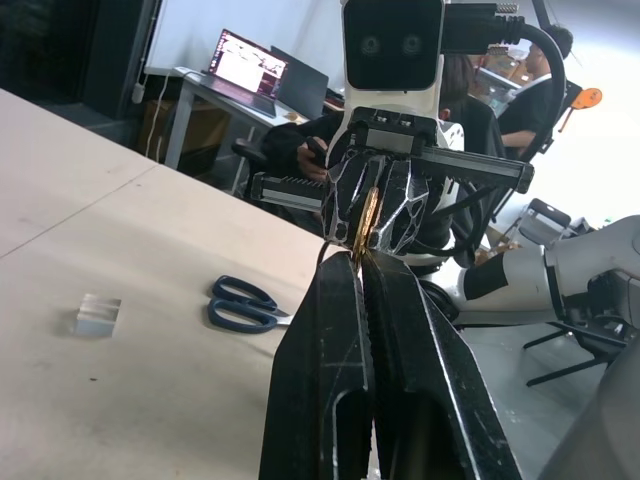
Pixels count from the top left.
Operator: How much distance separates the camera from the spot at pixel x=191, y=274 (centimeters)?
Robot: I'd estimate 44.4 cm.
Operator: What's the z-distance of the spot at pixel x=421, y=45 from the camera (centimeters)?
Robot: Around 15.5 cm.
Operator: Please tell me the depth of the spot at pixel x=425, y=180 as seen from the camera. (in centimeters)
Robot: Estimated at 17.1 cm.
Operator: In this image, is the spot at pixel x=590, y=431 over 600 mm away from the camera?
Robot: No
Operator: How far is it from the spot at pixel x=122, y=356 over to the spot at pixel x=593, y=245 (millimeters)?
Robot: Just about 377 mm.
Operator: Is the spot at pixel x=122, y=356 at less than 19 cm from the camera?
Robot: No
